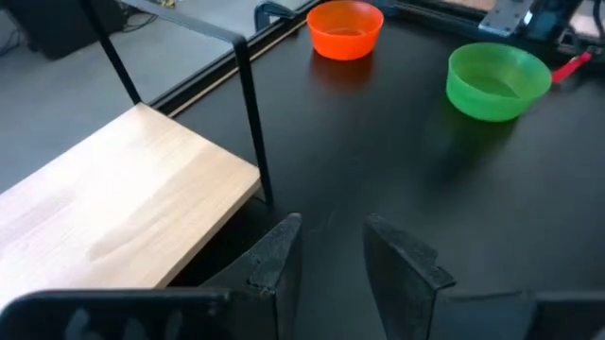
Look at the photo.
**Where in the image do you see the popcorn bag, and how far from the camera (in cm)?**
not in the image

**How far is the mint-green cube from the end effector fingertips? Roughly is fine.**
no mint-green cube visible

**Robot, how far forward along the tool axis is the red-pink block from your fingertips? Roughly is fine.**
no red-pink block visible

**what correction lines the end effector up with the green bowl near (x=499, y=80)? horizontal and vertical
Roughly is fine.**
right 27cm, up 3cm

